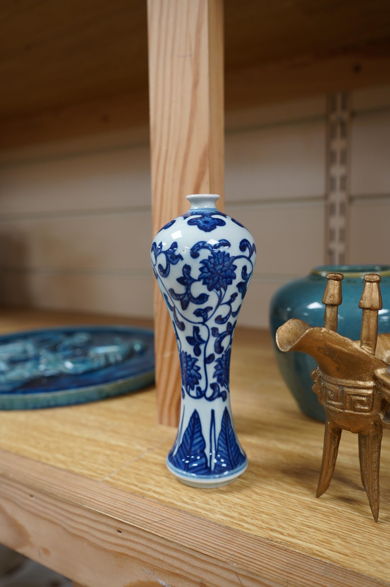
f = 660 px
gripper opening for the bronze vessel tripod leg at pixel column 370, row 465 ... 1.2 centimetres
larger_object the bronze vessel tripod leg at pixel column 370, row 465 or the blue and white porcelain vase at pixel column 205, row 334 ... the blue and white porcelain vase
